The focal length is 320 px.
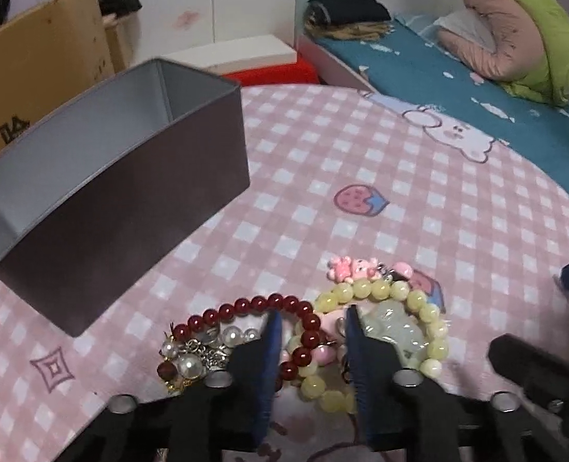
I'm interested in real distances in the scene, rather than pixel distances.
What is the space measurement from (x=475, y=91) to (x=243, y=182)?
113.2 cm

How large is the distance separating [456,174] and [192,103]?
0.623ft

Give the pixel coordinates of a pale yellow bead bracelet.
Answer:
[420,307]

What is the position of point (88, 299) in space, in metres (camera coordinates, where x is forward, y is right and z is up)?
(0.133, -0.096, -0.032)

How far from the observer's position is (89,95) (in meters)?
0.161

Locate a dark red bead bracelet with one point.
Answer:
[260, 307]

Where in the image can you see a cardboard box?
(27, 69)

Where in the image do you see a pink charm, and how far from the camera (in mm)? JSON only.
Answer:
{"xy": [353, 267], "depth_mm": 156}

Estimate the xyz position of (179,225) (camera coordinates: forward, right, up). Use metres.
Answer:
(0.164, -0.056, 0.003)

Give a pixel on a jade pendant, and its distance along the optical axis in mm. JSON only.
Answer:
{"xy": [392, 330], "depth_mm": 133}

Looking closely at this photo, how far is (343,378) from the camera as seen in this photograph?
0.124 meters

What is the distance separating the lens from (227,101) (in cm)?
14.4

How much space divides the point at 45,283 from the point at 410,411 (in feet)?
0.462

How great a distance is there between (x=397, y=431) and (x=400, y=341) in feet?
0.240

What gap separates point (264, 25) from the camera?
1.253 meters

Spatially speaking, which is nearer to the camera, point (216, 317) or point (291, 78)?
point (216, 317)

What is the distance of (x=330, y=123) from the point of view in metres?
0.241

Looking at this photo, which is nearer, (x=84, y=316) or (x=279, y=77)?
(x=84, y=316)

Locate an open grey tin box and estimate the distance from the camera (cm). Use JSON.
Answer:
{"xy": [110, 188], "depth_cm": 11.7}

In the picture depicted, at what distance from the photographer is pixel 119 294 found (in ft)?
0.490

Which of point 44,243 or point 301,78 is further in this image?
point 301,78

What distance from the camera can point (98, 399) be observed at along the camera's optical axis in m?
0.117

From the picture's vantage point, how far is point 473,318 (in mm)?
140
